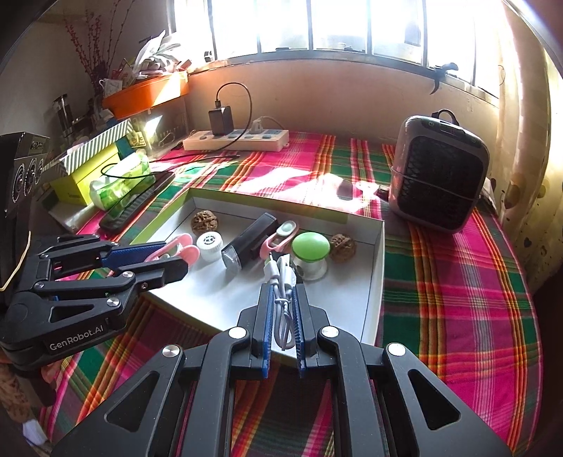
From the look of it, the spot at pixel <458, 156> is 15.8 centimetres from the camera.
Of the spot at pixel <215, 219> and the spot at pixel <339, 235>, nearest the camera position is the spot at pixel <339, 235>.
The spot at pixel <106, 301> appears at a camera distance of 7.8 centimetres.
